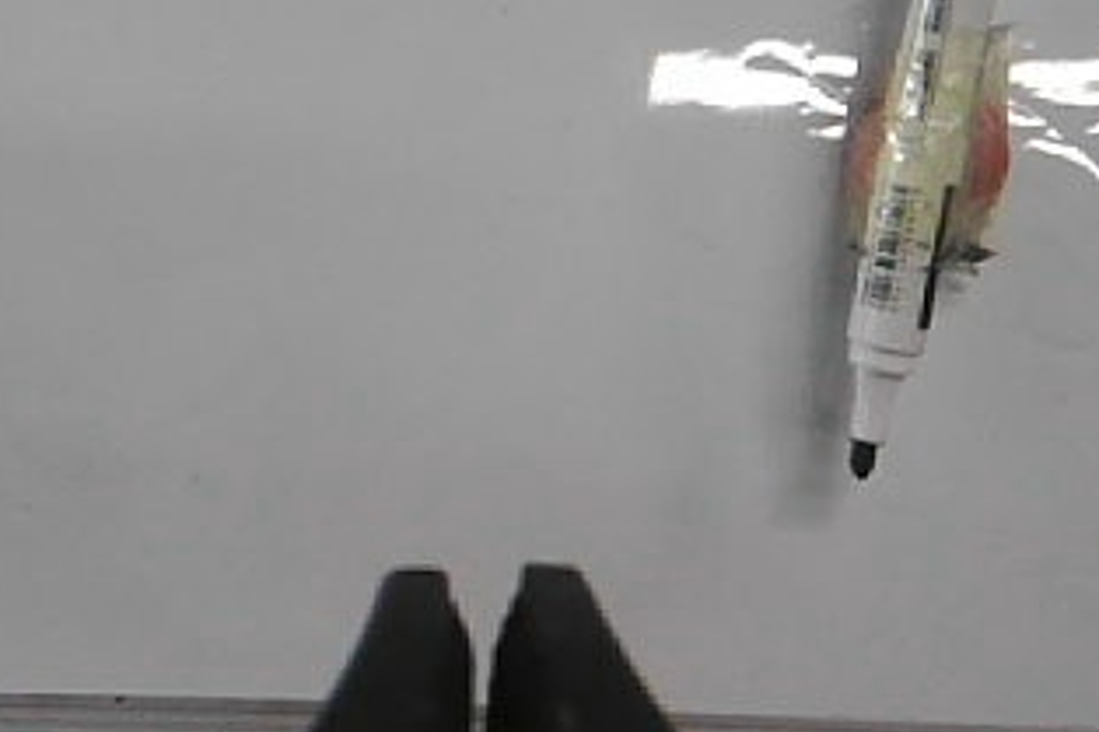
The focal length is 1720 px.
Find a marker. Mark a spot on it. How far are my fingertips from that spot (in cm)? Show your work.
Where the fingertips would meet: pixel (476, 695), depth ~ 11.6 cm
Marker: pixel (936, 96), depth ~ 31.7 cm
Forward = object depth - fingertip depth = 31.7 - 11.6 = 20.1 cm
Right of the fingertips ~ 8.4 cm
Down from the fingertips ~ -5.3 cm
Straight-line distance = sqrt(forward**2 + right**2 + down**2) = sqrt(20.1**2 + 8.4**2 + (-5.3)**2) = 22.4 cm
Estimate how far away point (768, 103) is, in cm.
34.3
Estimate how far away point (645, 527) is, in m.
0.349
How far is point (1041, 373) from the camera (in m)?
0.344
